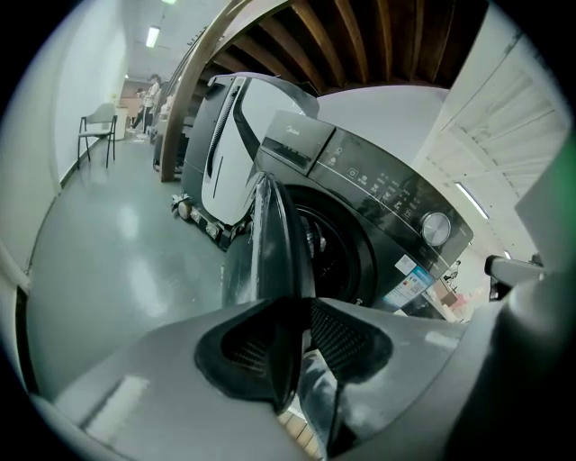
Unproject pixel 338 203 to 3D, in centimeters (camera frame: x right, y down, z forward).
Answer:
(10.4, -5.9, 27.4)

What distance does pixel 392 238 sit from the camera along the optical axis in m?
0.231

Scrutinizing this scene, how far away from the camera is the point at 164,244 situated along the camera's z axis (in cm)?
67.3

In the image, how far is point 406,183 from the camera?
0.199 meters

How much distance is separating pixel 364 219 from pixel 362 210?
1.9 cm

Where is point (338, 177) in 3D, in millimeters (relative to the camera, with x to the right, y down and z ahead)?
(102, -113, 262)

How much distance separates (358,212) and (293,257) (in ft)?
0.675

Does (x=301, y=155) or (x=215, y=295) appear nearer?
(x=301, y=155)

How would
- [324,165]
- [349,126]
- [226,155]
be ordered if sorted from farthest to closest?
[349,126] > [226,155] > [324,165]

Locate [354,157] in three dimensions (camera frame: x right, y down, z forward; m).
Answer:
(0.129, -0.150, 0.237)

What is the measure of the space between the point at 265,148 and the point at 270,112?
0.987 ft

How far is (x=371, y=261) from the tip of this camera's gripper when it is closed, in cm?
22.8

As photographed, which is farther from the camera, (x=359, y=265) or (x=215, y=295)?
(x=215, y=295)

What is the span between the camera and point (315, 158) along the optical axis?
0.910ft

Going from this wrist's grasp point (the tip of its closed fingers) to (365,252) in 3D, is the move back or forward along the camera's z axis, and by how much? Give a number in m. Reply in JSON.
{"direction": "forward", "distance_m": 0.157}

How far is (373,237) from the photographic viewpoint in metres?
0.251

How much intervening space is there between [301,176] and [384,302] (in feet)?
1.183

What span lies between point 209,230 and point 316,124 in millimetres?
865

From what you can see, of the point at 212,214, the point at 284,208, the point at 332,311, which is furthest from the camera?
the point at 212,214

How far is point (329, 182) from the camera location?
27.4 cm

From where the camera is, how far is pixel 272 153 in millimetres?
344

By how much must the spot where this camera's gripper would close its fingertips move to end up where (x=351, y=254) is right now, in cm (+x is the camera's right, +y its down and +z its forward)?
(13.1, -0.3, 17.7)

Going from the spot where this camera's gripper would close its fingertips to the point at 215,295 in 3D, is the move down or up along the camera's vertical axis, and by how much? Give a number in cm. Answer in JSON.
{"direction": "down", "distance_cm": 28.5}

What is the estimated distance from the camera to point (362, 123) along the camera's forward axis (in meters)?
0.912

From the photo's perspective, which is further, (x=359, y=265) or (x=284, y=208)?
(x=359, y=265)

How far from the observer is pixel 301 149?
29.0cm

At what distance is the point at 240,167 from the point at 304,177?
1.397 ft
